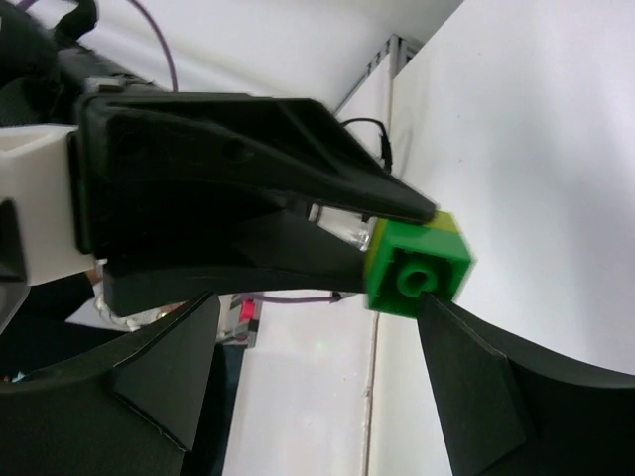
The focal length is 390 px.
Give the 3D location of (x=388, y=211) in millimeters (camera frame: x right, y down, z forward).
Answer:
(25, -12, 151)

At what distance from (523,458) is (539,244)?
0.259 metres

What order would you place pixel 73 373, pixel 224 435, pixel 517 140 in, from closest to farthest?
pixel 73 373 → pixel 517 140 → pixel 224 435

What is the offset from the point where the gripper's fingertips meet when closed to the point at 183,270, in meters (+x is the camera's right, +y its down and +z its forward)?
(-0.053, -0.011, 0.005)

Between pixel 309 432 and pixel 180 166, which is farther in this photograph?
pixel 309 432

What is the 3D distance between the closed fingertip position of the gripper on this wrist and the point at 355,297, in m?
0.391

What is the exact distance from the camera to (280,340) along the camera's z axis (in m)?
0.767

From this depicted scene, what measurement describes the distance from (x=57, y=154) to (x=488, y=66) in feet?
1.351

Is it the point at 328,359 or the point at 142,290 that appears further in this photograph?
the point at 328,359

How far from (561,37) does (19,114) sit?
38.9 centimetres

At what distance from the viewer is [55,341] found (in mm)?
1031

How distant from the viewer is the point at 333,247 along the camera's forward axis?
19.0cm

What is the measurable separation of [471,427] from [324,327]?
1.656 ft

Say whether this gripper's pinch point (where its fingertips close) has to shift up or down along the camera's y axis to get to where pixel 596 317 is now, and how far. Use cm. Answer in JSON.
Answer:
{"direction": "down", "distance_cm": 2.6}

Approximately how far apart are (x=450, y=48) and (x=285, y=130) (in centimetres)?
41.4

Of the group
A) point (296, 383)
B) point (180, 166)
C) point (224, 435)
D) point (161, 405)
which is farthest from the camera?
point (224, 435)

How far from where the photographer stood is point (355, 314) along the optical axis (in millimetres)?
518

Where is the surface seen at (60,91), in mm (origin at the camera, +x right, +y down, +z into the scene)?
(-125, -72, 182)

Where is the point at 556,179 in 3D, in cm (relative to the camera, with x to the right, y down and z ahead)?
(17.7, -4.8, 29.7)

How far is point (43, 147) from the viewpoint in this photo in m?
0.126

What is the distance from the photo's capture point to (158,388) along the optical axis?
0.305 feet

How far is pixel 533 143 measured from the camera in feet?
1.071

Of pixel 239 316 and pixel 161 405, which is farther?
pixel 239 316

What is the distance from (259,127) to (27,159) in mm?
81

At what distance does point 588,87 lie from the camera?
0.955ft

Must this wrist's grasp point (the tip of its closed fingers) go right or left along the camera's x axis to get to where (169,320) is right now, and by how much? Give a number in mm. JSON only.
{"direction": "left", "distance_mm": 41}

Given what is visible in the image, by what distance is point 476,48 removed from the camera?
0.436m
